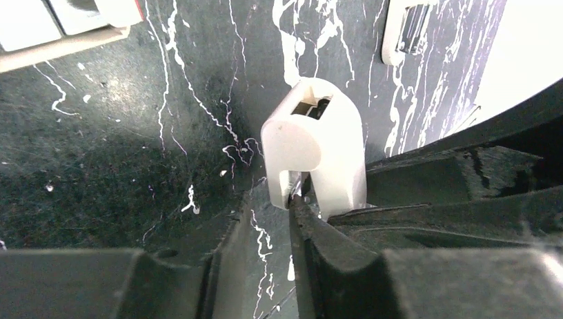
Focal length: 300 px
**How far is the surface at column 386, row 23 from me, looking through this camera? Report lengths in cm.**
21.0 centimeters

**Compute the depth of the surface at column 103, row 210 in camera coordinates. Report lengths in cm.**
10.2 centimeters

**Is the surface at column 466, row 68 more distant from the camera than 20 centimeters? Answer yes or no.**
yes

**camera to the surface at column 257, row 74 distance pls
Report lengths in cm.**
13.6 centimeters

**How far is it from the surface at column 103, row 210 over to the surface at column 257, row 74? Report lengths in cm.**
8.3 centimeters

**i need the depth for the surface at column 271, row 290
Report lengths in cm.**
21.6 centimeters

